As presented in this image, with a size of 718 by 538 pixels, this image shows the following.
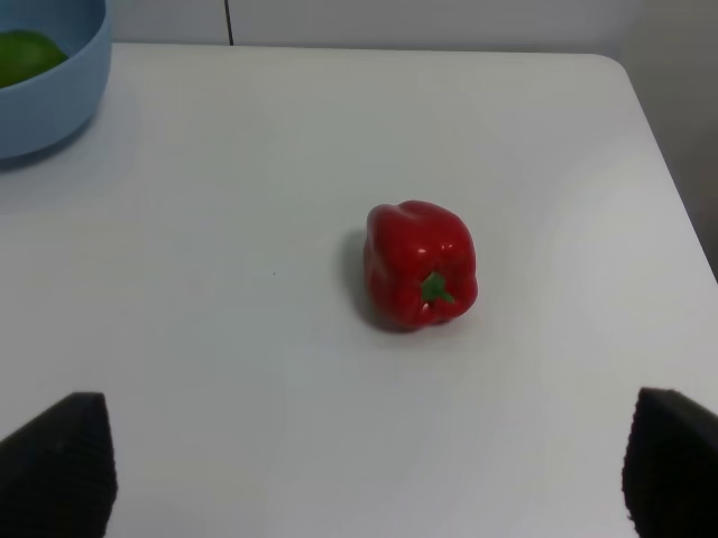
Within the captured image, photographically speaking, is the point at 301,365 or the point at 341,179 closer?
the point at 301,365

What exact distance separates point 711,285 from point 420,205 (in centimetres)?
21.4

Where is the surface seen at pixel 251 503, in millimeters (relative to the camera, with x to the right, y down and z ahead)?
(-58, 128, 379)

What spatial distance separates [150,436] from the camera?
40.2cm

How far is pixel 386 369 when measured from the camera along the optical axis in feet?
1.43

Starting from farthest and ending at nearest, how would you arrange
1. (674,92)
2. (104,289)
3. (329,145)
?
(674,92), (329,145), (104,289)

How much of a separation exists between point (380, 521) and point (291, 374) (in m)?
0.11

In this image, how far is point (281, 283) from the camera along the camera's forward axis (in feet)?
1.56

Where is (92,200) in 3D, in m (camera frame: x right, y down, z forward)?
(-0.203, -0.056, 0.523)

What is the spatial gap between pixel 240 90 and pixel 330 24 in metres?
0.10

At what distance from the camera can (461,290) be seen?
437mm

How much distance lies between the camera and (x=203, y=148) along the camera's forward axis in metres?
0.56

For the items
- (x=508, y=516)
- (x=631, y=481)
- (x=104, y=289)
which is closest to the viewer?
(x=631, y=481)

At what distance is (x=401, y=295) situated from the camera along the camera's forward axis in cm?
42.7

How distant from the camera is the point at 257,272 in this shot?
1.581 feet

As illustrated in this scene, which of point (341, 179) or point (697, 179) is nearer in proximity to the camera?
point (341, 179)

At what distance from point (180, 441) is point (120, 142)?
27.9 cm

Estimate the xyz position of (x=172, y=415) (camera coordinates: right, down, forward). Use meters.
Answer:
(-0.111, 0.086, 0.411)

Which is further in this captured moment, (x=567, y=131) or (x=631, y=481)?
(x=567, y=131)

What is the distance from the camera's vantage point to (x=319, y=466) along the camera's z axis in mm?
393

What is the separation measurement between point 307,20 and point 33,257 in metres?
0.32

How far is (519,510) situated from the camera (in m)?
0.38

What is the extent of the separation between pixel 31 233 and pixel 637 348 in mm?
432
